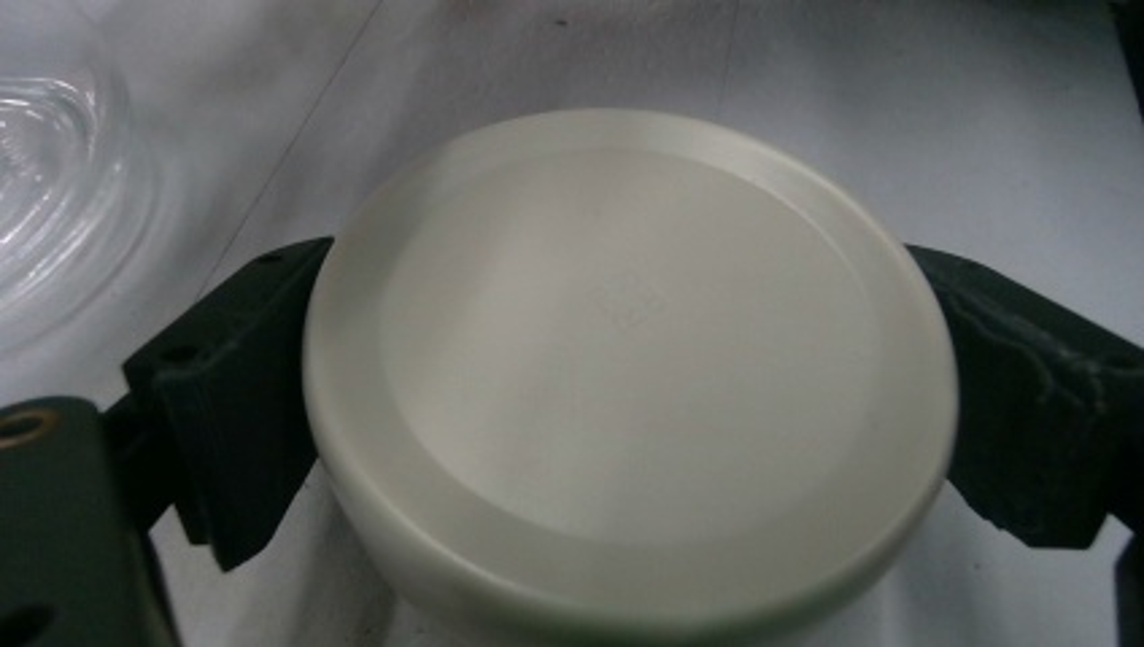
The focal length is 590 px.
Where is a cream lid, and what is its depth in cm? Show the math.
Pixel: (627, 365)
Opposite edges: (306, 376), (956, 376)
Span in the image = 956 - 306 = 650 px
Actual span ≈ 7.9 cm
Distance from the camera = focal length · actual span / span in the image = 590 · 7.9 / 650 = 7.2 cm
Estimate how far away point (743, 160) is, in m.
0.09
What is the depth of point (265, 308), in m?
0.07
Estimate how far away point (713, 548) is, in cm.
6.0
